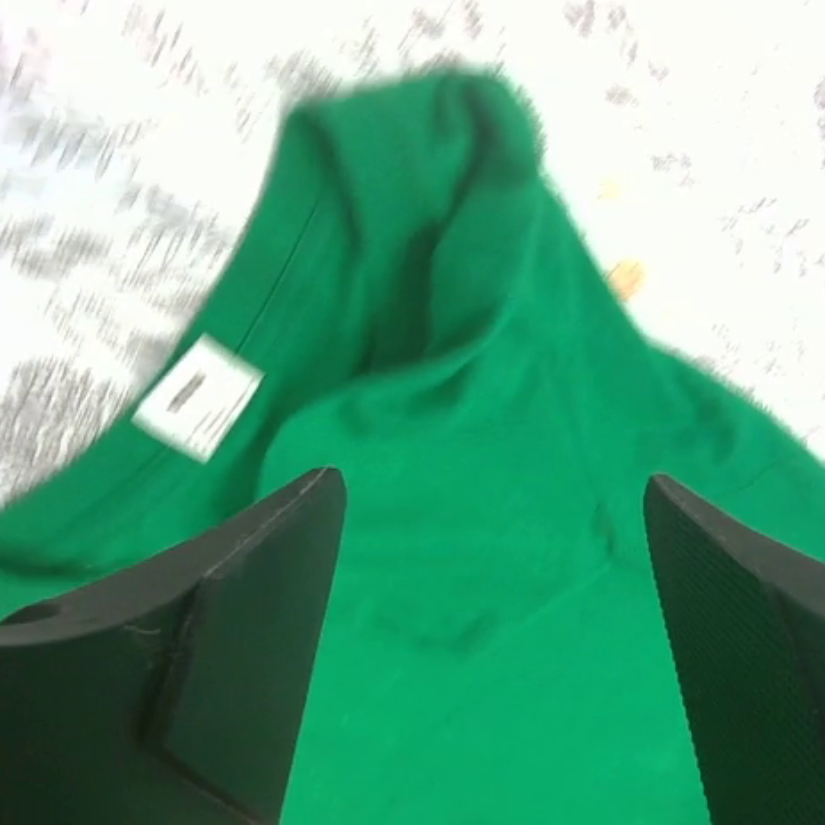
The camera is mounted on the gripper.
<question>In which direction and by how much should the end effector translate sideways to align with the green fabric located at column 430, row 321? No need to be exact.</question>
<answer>20 mm to the left</answer>
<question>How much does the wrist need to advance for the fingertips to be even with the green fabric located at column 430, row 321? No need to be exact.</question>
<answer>About 86 mm</answer>
